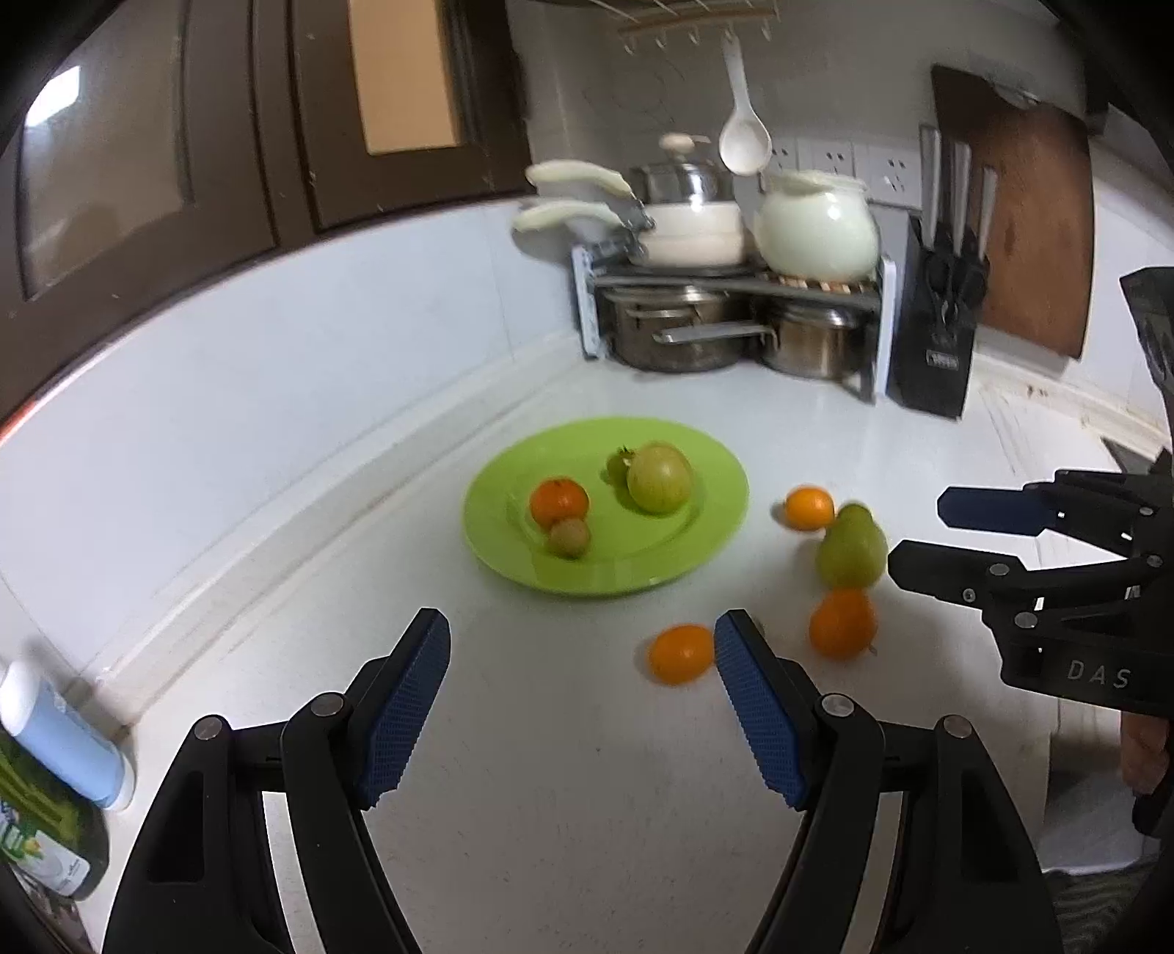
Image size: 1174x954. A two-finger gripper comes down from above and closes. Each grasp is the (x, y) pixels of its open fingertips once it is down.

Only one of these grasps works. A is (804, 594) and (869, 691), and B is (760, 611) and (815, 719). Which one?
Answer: A

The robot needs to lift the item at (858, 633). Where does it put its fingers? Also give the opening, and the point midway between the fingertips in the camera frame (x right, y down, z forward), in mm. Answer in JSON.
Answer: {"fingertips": [[792, 620], [881, 660]], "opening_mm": 60, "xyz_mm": [144, 81, 216]}

